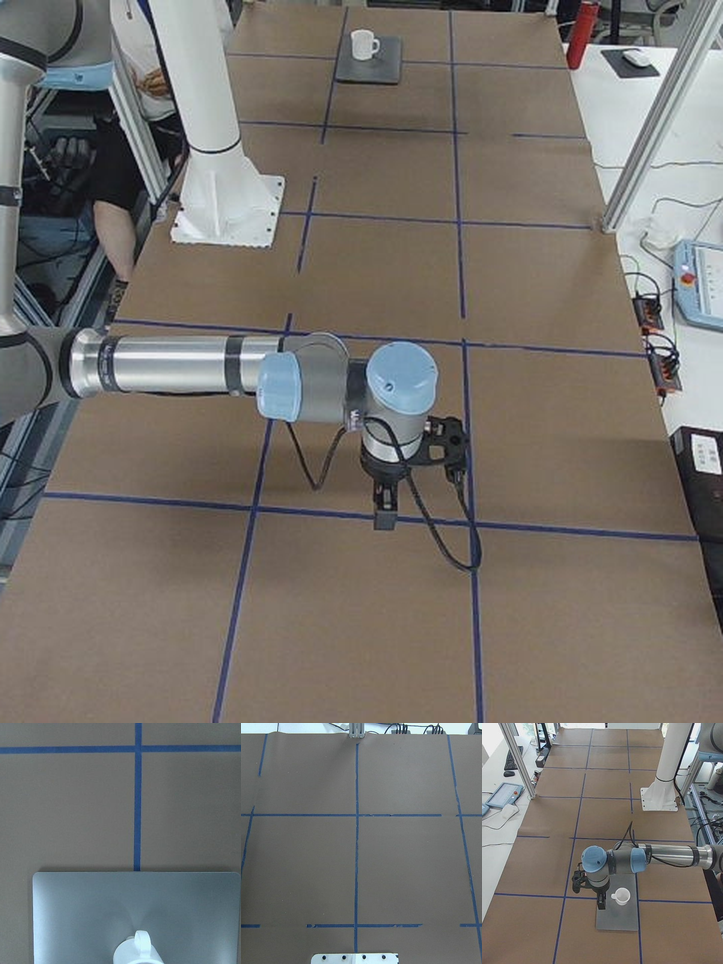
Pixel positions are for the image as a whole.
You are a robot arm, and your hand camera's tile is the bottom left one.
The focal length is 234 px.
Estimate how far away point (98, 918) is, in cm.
35.0
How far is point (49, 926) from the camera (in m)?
0.35
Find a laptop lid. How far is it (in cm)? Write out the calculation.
Position in the image: (126, 908)
Opposite edges: (33, 917), (238, 917)
Size in pixels = 238 - 33 = 205 px
True size ≈ 30.4 cm
Depth = focal length * true size / size in pixels = 234 * 30.4 / 205 = 34.7 cm
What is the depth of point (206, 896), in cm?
34.1
